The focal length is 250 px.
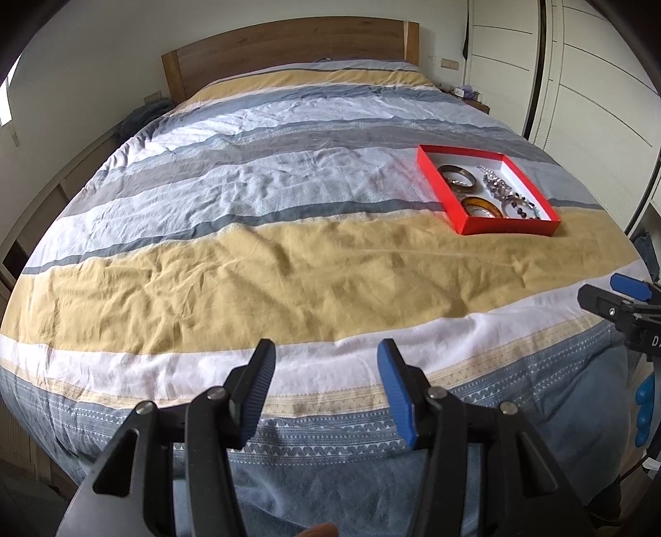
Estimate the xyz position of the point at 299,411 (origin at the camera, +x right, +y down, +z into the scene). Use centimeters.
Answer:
(-2.2, 10.4, 17.8)

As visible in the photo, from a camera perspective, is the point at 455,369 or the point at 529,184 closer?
the point at 455,369

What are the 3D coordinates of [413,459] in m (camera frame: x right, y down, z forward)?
(0.065, 0.137, 0.149)

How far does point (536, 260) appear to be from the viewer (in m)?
0.261

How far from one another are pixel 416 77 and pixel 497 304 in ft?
5.118

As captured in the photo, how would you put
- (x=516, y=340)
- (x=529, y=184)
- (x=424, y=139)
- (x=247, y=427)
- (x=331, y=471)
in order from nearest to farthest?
(x=247, y=427), (x=331, y=471), (x=516, y=340), (x=529, y=184), (x=424, y=139)

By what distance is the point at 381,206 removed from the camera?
336mm

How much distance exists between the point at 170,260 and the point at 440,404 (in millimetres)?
339

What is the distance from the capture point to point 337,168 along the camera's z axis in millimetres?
406

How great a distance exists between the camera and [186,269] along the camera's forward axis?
280mm

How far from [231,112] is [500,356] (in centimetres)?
108.9

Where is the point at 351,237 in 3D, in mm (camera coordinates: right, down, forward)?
(29, -47, 293)

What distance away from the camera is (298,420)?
0.174 m

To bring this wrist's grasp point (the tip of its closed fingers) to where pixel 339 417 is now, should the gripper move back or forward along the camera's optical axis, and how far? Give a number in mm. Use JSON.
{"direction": "forward", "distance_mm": 44}

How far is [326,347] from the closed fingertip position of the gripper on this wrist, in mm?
87

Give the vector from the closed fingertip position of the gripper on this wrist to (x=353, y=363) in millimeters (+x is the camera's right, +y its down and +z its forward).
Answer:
(22, 35, 69)

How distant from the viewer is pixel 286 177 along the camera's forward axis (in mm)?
392

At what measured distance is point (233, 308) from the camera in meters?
0.239

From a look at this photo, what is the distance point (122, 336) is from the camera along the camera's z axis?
224 mm

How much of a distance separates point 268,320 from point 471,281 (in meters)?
0.220

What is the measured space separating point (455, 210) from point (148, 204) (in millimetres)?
529

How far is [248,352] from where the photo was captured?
0.214 metres

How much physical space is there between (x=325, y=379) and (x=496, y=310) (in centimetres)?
19.5

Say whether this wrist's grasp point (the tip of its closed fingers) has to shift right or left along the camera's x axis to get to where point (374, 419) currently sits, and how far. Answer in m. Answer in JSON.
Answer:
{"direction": "right", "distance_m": 0.037}

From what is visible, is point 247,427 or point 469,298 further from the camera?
point 469,298

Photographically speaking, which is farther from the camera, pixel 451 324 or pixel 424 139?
pixel 424 139

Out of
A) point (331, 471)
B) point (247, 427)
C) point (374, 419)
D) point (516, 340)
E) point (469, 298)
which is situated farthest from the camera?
point (469, 298)
